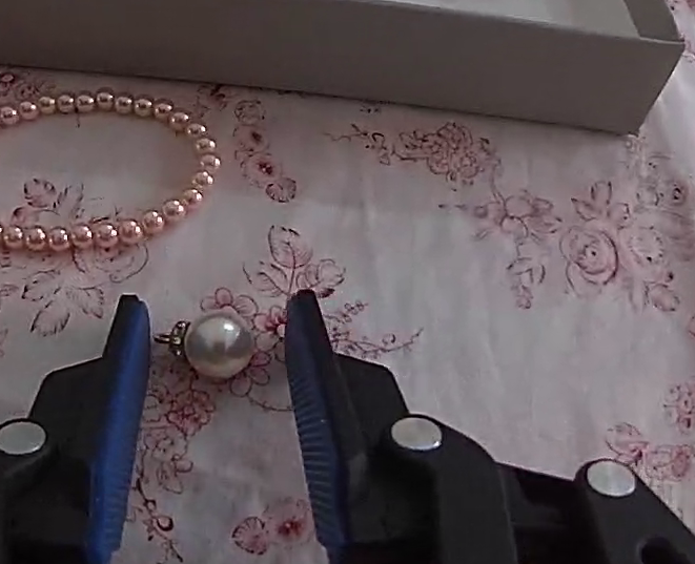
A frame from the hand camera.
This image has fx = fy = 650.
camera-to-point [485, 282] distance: 5.7 in
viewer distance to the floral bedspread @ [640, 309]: 5.8 in
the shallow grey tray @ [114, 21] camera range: 5.5 in
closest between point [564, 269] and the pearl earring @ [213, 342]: the pearl earring @ [213, 342]
